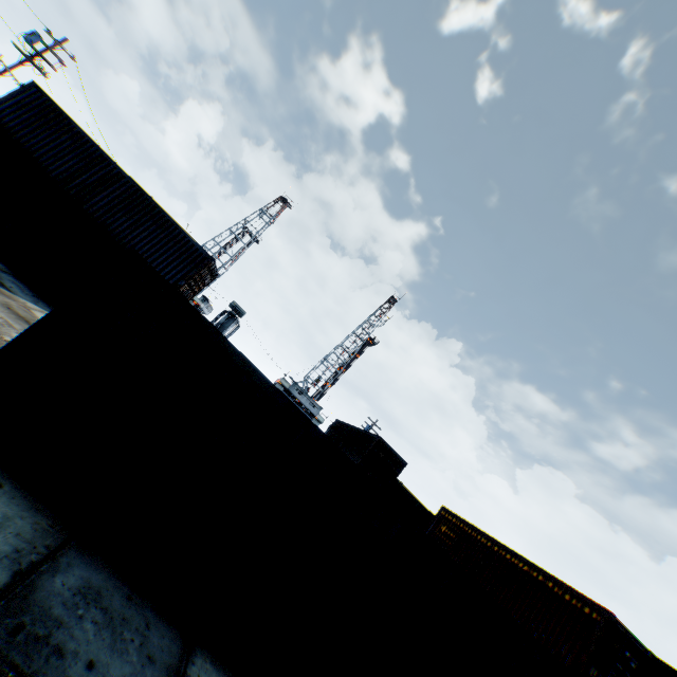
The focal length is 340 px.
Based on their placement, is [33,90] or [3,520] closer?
[3,520]

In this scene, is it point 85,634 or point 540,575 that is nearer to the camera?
point 85,634

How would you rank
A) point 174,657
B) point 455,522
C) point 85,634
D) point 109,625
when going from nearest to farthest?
point 85,634
point 109,625
point 174,657
point 455,522

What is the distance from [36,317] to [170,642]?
9580 millimetres

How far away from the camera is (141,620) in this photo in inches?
156

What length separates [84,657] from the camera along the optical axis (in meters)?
3.13

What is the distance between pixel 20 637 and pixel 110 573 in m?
1.37

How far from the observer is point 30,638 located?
2.91 metres

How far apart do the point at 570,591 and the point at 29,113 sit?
33.4 m

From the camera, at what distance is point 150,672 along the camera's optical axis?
11.6 feet

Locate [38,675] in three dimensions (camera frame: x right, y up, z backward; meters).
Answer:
(-2.43, -2.73, -2.74)

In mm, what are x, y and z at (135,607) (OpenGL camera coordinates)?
(-2426, -3225, -4055)

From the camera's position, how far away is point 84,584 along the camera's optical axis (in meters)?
3.76

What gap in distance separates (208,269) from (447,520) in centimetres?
2243

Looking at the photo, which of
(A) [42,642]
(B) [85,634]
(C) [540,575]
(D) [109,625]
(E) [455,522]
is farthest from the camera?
(E) [455,522]

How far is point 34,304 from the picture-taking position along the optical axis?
10.5 metres

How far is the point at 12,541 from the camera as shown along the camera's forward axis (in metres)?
3.51

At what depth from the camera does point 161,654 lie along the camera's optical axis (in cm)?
381

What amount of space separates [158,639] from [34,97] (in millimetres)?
23722

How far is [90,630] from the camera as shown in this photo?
133 inches

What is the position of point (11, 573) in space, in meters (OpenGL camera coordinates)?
(-3.12, -2.24, -3.22)

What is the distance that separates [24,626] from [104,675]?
0.85m

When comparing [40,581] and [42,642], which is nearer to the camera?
[42,642]
